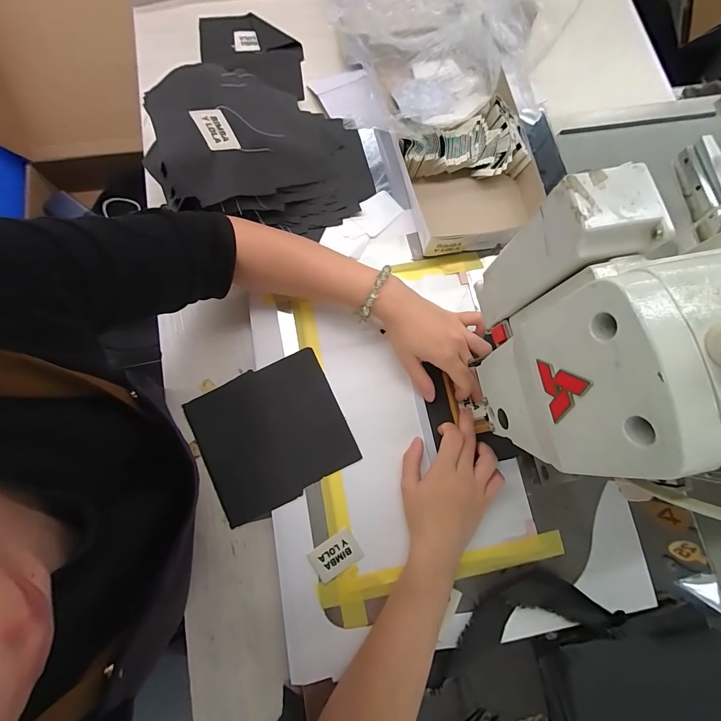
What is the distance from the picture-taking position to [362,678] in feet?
0.996

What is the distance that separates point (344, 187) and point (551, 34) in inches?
11.55

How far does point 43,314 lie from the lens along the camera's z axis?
0.204 metres

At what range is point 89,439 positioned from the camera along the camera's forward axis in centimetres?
24.0

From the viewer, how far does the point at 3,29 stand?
56.8cm

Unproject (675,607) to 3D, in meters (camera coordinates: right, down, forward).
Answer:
(0.326, 0.256, 0.347)

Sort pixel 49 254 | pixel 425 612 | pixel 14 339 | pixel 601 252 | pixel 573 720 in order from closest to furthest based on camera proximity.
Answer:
pixel 601 252, pixel 14 339, pixel 49 254, pixel 425 612, pixel 573 720

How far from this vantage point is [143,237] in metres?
0.272

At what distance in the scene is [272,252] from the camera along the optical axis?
33.3 centimetres

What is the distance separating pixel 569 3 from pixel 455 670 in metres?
0.715

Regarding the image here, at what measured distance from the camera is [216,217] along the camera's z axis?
342 mm

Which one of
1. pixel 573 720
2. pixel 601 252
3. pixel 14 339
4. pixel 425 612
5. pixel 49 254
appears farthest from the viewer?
pixel 573 720

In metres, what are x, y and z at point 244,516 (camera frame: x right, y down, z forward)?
(-0.126, 0.170, 0.365)

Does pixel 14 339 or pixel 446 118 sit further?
pixel 446 118

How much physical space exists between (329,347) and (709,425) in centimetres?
32.0

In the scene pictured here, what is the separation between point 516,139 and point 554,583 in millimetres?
531

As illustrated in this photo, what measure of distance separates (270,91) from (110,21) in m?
0.390

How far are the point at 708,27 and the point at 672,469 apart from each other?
1.267m

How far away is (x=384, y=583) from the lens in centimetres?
34.8

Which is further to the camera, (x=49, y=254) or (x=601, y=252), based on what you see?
(x=49, y=254)

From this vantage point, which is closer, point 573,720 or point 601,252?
point 601,252

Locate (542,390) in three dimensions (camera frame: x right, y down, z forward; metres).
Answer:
(0.112, 0.018, 0.207)

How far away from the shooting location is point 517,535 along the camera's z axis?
364 millimetres
